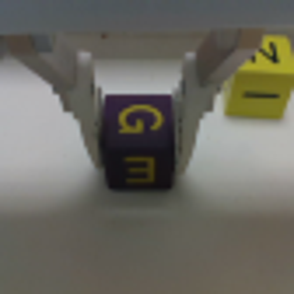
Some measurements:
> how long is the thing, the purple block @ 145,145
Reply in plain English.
The true length of the purple block @ 145,145, not its pixel size, is 4.7 centimeters.
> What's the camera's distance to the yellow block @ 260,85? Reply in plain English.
From the lens, the yellow block @ 260,85 is about 20.7 centimeters away.
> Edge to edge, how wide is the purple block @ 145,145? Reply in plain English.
The purple block @ 145,145 is roughly 3.3 centimeters across.
